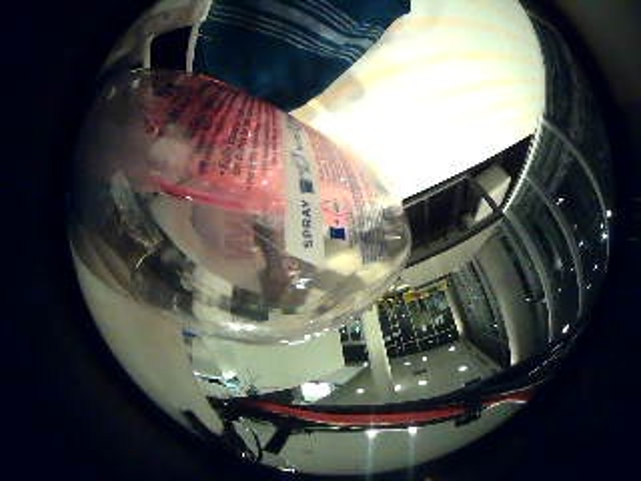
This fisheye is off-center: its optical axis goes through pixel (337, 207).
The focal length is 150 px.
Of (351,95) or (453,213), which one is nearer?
(351,95)

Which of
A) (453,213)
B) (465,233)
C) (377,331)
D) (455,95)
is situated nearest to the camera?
(455,95)

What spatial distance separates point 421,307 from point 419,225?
3032 mm

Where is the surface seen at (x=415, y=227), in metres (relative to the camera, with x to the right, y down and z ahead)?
(1.001, 0.405, 1.936)

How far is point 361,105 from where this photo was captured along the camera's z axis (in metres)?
0.222

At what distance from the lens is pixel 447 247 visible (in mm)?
960

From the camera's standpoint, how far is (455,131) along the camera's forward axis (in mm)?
276

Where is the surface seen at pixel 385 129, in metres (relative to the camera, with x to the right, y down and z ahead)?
(0.078, -0.129, 0.258)

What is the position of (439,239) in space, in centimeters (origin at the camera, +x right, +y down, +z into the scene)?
(182.3, 78.2, 247.9)

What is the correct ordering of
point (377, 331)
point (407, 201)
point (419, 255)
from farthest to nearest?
point (377, 331)
point (407, 201)
point (419, 255)

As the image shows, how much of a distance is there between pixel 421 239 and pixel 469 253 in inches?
44.27

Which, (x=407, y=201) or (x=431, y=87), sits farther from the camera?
(x=407, y=201)

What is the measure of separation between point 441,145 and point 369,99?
0.684 feet

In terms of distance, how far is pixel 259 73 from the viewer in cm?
12.5

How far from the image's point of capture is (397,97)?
217 millimetres

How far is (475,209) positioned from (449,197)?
38.7 cm

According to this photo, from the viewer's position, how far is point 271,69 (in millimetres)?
126

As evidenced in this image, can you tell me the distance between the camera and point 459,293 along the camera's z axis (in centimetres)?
274.4

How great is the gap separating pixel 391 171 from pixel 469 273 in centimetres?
438.5

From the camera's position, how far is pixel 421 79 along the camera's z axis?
0.640ft

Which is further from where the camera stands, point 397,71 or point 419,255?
point 419,255

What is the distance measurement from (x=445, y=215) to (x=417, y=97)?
7.090 feet

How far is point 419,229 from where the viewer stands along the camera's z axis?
1.995m
